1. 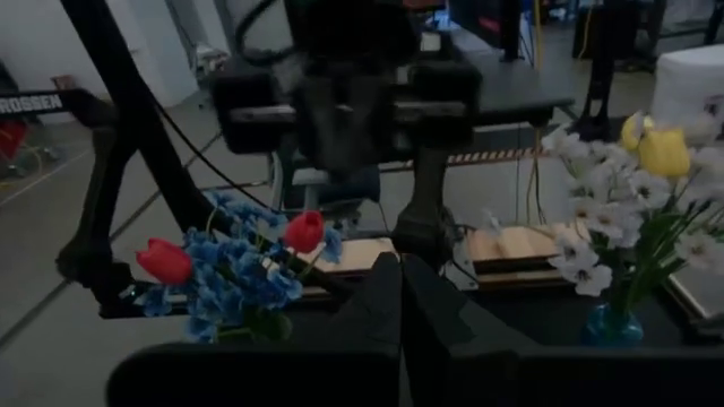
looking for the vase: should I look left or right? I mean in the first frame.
right
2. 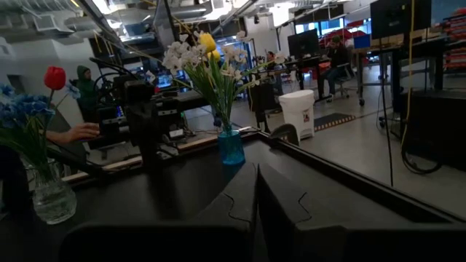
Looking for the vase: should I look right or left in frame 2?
left
